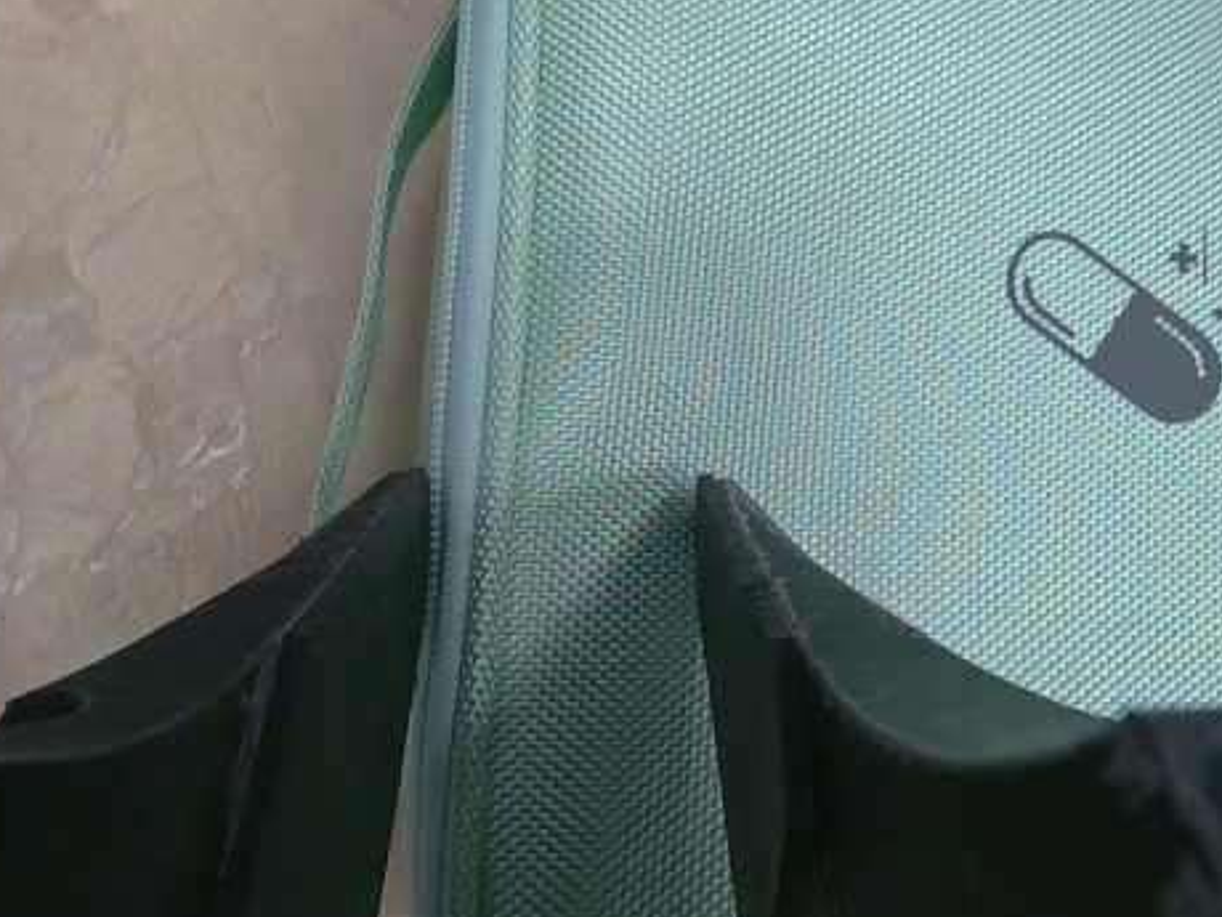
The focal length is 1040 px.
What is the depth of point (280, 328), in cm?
22.7
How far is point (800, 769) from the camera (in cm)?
7.4
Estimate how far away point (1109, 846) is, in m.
0.04
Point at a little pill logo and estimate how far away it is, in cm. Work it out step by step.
Location: (1074, 299)
Edges: (1016, 254), (1211, 402)
Span in pixels = sqrt((1211 - 1016)**2 + (402 - 254)**2) = 245 px
Real span ~ 4.0 cm
Distance from the camera = focal length * real span / span in pixels = 1040 * 4.0 / 245 = 17.0 cm
